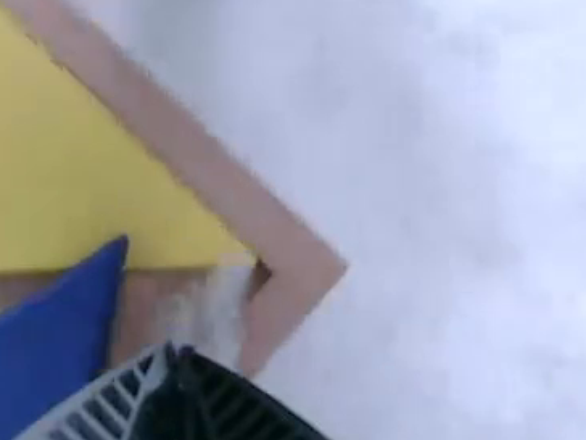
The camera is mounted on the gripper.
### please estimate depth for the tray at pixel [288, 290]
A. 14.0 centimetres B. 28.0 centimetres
A

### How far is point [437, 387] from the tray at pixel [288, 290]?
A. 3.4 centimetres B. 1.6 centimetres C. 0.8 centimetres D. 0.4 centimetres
A

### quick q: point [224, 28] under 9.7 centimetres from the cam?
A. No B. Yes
A

